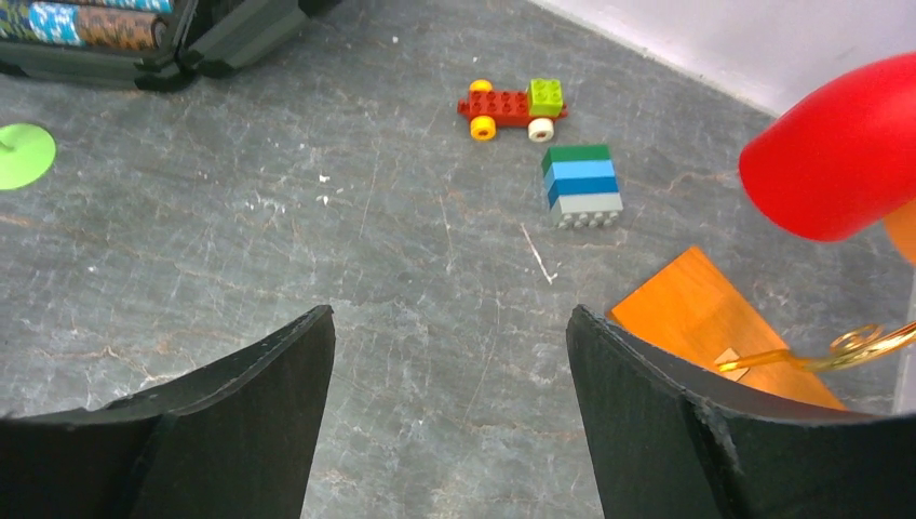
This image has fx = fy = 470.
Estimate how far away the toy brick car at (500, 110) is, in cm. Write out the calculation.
Actual size ≈ 11.6 cm
Edges: (457, 110), (566, 110)
Size in pixels = 566 - 457 = 109 px
Distance = focal length * actual size / size in pixels = 470 * 11.6 / 109 = 50.0 cm
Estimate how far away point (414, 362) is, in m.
0.424
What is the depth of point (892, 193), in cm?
23.8
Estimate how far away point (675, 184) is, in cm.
51.4
